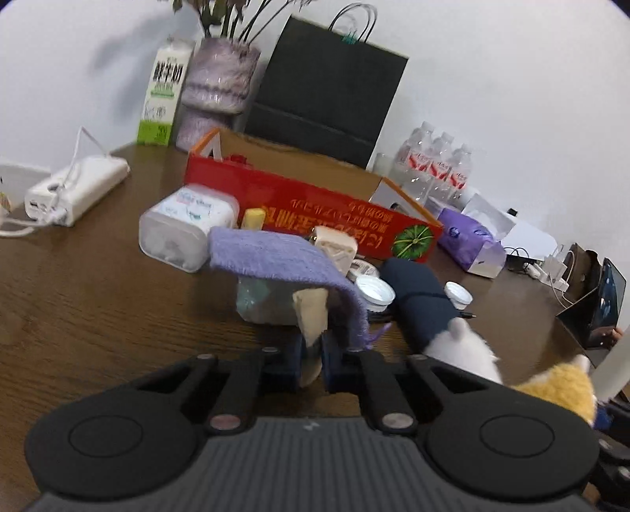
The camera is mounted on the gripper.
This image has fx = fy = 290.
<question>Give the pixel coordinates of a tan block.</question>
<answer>311,314</answer>
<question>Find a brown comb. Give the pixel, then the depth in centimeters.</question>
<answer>I can't spot any brown comb.</answer>
